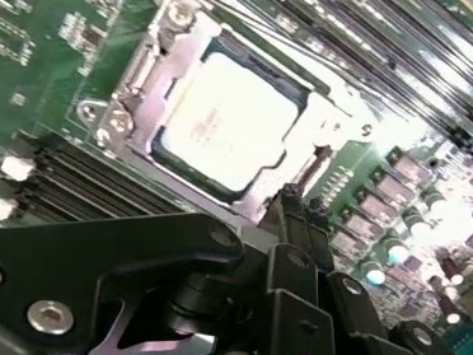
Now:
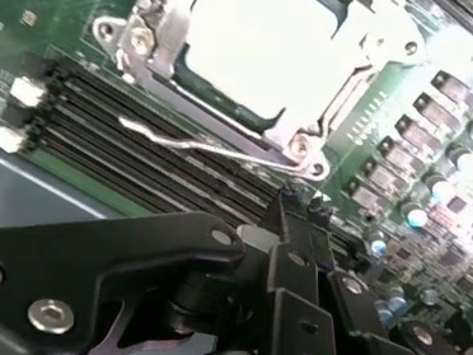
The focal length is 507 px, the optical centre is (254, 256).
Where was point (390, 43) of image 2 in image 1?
[348, 126]
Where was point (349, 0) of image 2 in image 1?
[308, 91]
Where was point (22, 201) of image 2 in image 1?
hidden
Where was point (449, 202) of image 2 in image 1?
[406, 261]
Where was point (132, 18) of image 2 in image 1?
[112, 102]
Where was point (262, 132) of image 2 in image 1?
[231, 203]
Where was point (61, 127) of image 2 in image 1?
[48, 194]
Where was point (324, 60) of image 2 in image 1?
[287, 141]
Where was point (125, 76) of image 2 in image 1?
[106, 151]
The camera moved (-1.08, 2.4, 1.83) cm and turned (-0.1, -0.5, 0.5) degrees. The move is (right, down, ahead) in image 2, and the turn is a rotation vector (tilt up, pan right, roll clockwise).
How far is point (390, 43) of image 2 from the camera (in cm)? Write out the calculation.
Match in image 1: (348, 126)
Lens distortion: small
With the camera's turn undone = (348, 126) rotated by (0.1, 0.5, -0.5) degrees = (351, 124)
Parallax in y = 124 − 43 = 81 px
Pixels from centre = 124 − 256 = -132 px
Depth = (focal length × move down − pixels from centre × move ahead) ÷ parallax = (507 × 2.4 − (-132) × 1.83) ÷ 81 = (1216.8 − (-241.56)) ÷ 81 = 1458.36 ÷ 81 = 18.0 cm
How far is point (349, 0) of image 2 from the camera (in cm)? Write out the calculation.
Match in image 1: (308, 91)
Lens distortion: small
With the camera's turn undone = (308, 91) rotated by (0.1, 0.5, -0.5) degrees = (311, 89)
Parallax in y = 89 − 0 = 89 px
Pixels from centre = 89 − 256 = -167 px
Depth = (focal length × move down − pixels from centre × move ahead) ÷ parallax = (507 × 2.4 − (-167) × 1.83) ÷ 89 = (1216.8 − (-305.61)) ÷ 89 = 1522.41 ÷ 89 = 17.1 cm
